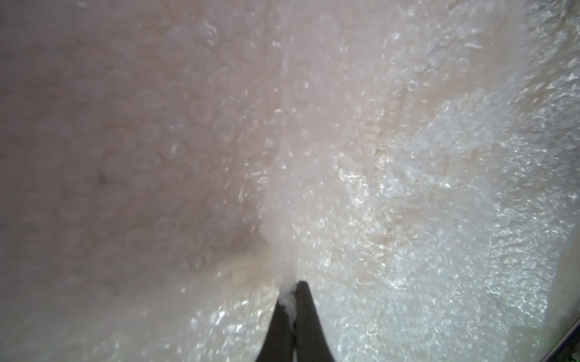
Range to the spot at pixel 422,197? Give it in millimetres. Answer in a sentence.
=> Relative to the camera, the spot at pixel 422,197 sits at a depth of 143 millimetres.
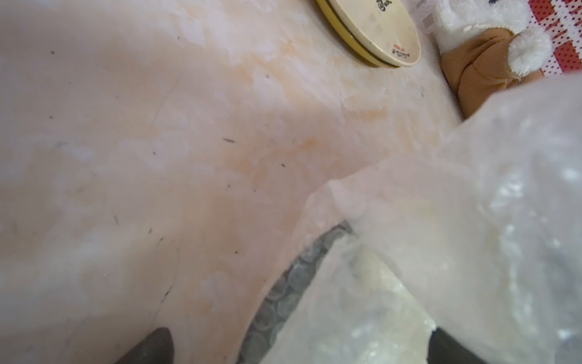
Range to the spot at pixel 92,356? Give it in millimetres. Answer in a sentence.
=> Relative to the camera, the spot at pixel 92,356 sits at a depth of 81 millimetres.
